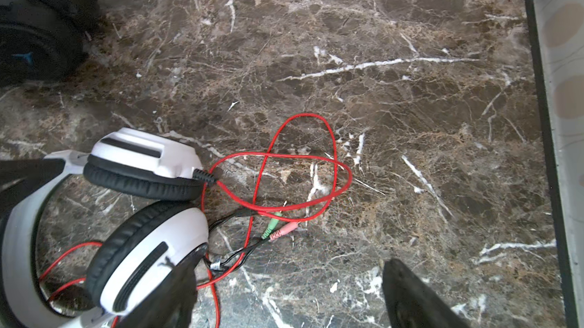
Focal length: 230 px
Operator: From the camera's viewpoint, would 'go right of the pink plug' be a good hint for finding the black headphones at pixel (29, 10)?
Robot: no
Operator: Sliding a ruler held flat across the picture from its top edge downward, which of the black headphones or the pink plug does the ruler reach first?
Robot: the black headphones
Operator: Suppose the pink plug is rotated so it points at the black headphones. Does it then point right or left in the camera's view?
Robot: left
